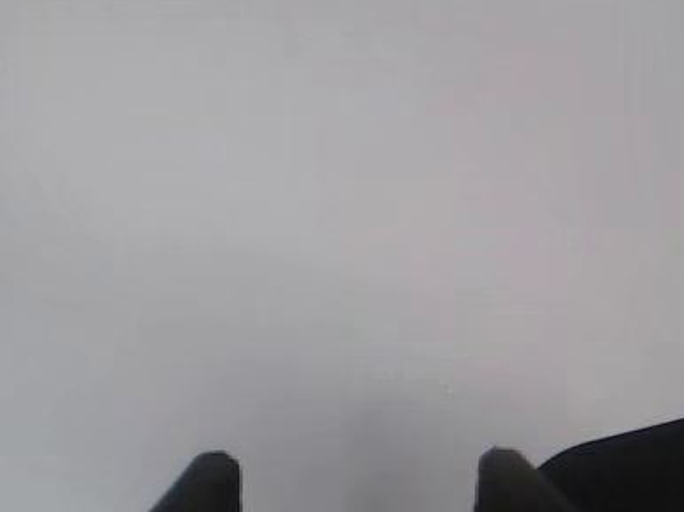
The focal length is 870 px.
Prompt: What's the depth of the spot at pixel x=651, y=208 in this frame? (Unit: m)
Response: around 0.35m

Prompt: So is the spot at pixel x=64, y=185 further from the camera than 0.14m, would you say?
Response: yes

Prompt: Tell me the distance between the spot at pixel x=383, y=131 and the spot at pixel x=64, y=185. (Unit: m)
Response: around 0.12m

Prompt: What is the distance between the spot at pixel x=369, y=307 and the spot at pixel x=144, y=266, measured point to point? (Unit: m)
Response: around 0.09m

